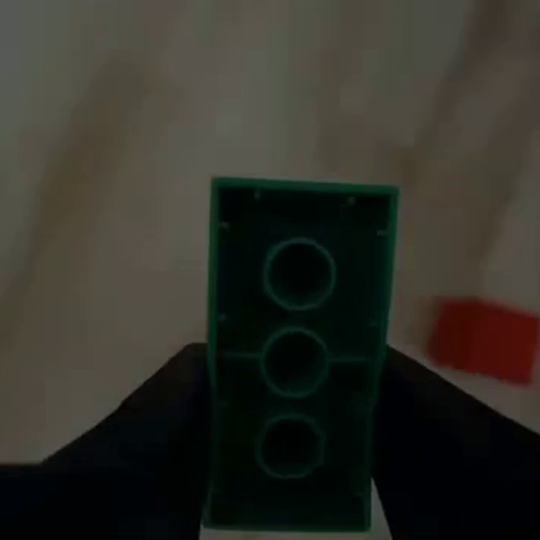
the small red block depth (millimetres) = 191
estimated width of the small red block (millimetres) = 27
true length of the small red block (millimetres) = 40
